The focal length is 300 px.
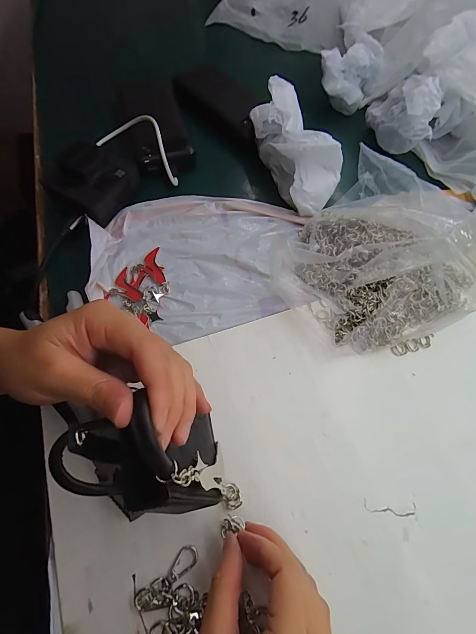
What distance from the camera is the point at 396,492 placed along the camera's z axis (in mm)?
246

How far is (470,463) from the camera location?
26.1 cm

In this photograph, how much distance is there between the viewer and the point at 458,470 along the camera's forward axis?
10.15 inches

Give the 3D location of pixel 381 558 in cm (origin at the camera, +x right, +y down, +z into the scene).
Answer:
(10.9, 18.5, 23.0)

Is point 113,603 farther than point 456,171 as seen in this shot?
No

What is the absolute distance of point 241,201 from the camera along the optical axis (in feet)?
1.146

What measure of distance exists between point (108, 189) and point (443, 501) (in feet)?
1.398

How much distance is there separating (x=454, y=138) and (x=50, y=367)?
0.557 meters

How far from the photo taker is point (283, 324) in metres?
0.300

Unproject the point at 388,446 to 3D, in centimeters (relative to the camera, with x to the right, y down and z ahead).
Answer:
(13.0, 11.2, 26.0)

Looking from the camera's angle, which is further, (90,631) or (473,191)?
(473,191)

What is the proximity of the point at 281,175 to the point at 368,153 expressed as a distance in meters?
0.097

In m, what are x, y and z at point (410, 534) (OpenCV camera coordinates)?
(0.135, 0.170, 0.235)

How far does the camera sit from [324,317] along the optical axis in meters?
0.302

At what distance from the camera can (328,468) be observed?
9.91 inches

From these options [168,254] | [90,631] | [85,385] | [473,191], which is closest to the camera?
[85,385]

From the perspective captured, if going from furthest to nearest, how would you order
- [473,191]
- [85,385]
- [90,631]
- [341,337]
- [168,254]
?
[473,191]
[168,254]
[341,337]
[90,631]
[85,385]

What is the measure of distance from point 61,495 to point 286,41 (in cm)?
67.6

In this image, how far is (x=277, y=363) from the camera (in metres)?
0.286

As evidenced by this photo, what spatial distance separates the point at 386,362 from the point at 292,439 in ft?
0.385

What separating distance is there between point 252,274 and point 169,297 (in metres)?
0.091

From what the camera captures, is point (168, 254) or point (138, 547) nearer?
point (138, 547)

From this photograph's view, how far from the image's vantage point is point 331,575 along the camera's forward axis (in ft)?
0.730
